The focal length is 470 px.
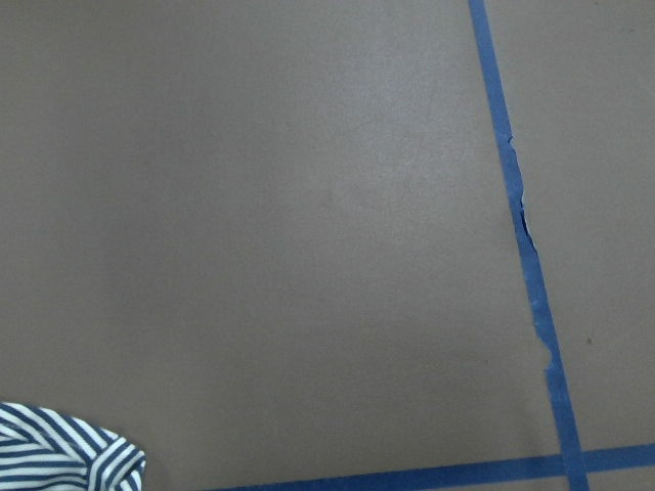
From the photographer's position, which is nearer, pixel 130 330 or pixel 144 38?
pixel 130 330

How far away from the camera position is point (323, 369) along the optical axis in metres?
0.252

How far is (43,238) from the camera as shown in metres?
0.279

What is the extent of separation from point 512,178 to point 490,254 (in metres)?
0.048

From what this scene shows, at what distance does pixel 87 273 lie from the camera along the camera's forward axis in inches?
10.70

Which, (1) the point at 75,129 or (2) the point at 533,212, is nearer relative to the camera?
(2) the point at 533,212

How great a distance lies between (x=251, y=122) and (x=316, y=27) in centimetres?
8.0

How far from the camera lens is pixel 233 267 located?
269 mm

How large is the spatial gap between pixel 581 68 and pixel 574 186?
8.1cm

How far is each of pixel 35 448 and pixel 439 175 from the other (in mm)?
264

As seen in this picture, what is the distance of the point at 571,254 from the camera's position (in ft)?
0.862

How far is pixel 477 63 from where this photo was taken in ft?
0.976

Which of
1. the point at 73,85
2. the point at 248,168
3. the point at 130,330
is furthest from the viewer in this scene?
the point at 73,85

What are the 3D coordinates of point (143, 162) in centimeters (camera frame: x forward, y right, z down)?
(28.9, -11.3, -5.0)

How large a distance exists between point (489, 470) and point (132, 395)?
0.188m

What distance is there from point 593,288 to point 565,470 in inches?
3.72

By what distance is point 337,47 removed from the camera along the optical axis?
12.01 inches

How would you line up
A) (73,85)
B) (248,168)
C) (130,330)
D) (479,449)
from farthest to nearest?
(73,85) > (248,168) > (130,330) > (479,449)

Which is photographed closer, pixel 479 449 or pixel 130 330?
pixel 479 449

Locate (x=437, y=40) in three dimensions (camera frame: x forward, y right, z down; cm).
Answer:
(30.3, 7.0, -13.1)

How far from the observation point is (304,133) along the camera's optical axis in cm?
29.0

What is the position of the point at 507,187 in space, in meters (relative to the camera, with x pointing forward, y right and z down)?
(0.274, 0.103, -0.033)

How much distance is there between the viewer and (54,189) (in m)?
0.287
